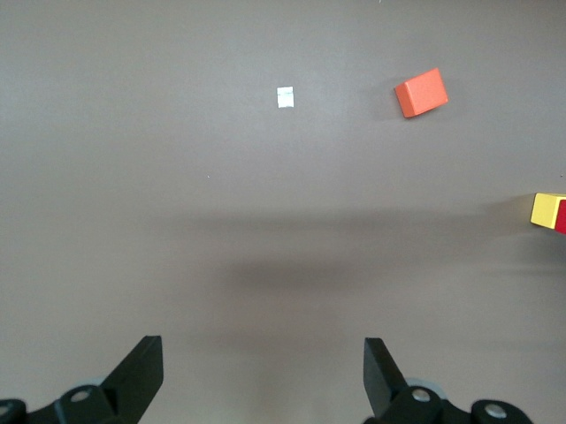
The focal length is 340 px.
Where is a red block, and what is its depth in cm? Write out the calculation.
Pixel: (421, 93)
Opposite edges: (415, 77), (428, 110)
Span in the image = √((428 - 415)² + (110 - 77)²) = 35 px
Real span ≈ 4.9 cm
Depth = focal length × real span / span in the image = 340 × 4.9 / 35 = 47.6 cm
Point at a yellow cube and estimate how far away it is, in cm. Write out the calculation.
Pixel: (546, 203)
Opposite edges: (544, 226), (551, 194)
Span in the image = √((551 - 544)² + (226 - 194)²) = 33 px
Real span ≈ 5.0 cm
Depth = focal length × real span / span in the image = 340 × 5.0 / 33 = 51.5 cm
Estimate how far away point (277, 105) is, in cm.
51.8
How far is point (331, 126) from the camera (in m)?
0.52
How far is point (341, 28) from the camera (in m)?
0.49
